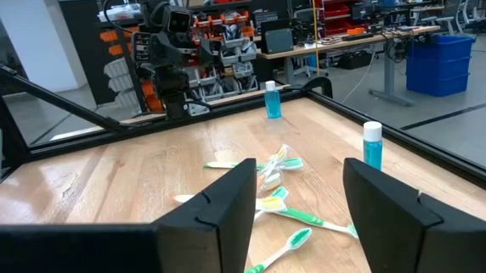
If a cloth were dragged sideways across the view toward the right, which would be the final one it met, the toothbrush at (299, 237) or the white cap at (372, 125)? the white cap
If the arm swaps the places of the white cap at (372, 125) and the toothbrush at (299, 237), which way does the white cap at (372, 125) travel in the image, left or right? left
